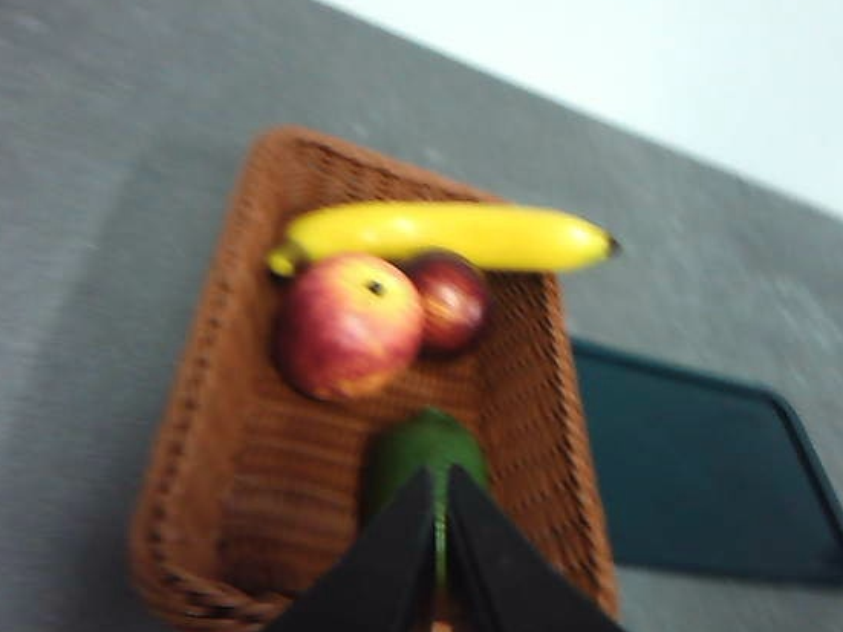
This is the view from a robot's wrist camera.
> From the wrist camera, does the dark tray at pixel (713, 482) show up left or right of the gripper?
It's right for the dark tray at pixel (713, 482).
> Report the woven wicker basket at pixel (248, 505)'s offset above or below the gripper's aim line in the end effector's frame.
5 inches down in the wrist view.
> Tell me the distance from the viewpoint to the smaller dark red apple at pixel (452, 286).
About 15 inches from the camera.
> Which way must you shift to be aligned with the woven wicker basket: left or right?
Left, that's it.
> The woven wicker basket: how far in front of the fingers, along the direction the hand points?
6 inches.
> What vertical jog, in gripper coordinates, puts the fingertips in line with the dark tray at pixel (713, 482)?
The gripper should go 8 inches down.
